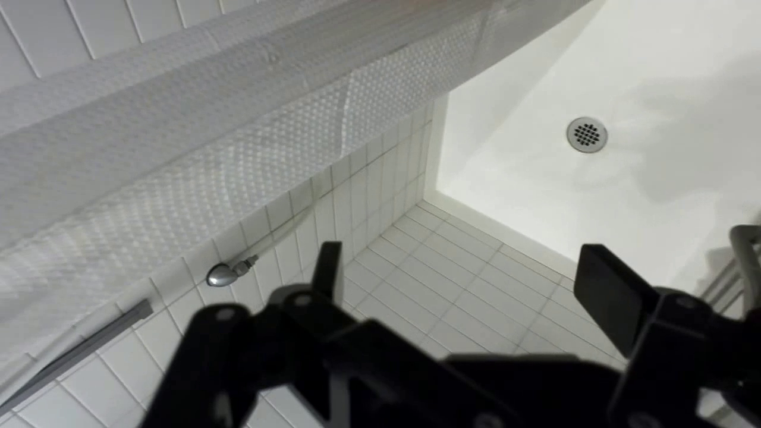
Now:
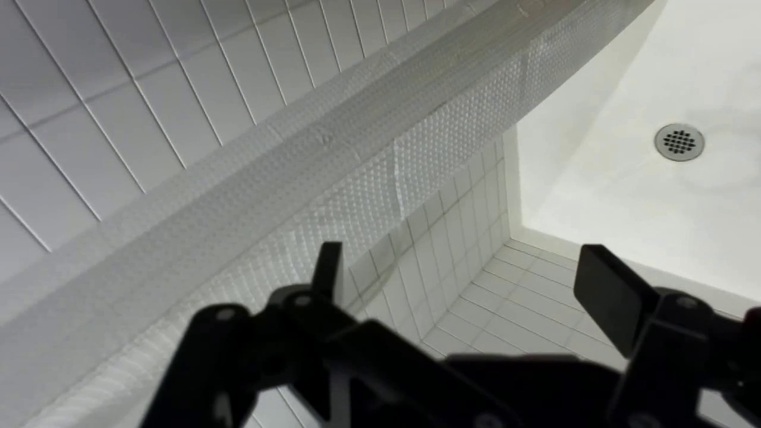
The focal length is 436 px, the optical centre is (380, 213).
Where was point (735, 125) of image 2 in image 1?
[634, 128]
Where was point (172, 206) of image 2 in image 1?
[81, 96]
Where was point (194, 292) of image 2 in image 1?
[112, 194]
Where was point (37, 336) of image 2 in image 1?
out of view
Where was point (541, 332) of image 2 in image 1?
[437, 289]
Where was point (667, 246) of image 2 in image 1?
[556, 227]
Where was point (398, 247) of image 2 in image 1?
[316, 190]
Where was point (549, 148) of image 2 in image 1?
[475, 119]
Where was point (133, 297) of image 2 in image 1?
[30, 191]
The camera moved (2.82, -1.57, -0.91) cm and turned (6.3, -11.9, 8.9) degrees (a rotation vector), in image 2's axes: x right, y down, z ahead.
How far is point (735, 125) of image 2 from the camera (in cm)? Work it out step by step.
In image 1: (634, 128)
Lens distortion: small
Corrected for the turn = (634, 128) rotated by (-6.3, 11.9, -8.9) degrees = (750, 117)
Disparity in x = 750 - 735 = 15 px
Pixels from centre = 750 - 380 = 370 px
Depth = (focal length × move right - pixels from centre × move ahead) / disparity = (436 × 2.82 - 370 × (-0.91)) / 15 = (1229.52 - (-336.7)) / 15 = 1566.22 / 15 = 104.4 cm
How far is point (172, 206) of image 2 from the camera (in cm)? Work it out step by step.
In image 1: (81, 96)
Lens distortion: small
Corrected for the turn = (81, 96) rotated by (-6.3, 11.9, -8.9) degrees = (194, 191)
Disparity in x = 194 - 172 = 22 px
Pixels from centre = 194 - 380 = -186 px
Depth = (focal length × move right - pixels from centre × move ahead) / disparity = (436 × 2.82 - (-186) × (-0.91)) / 22 = (1229.52 - 169.26) / 22 = 1060.26 / 22 = 48.2 cm
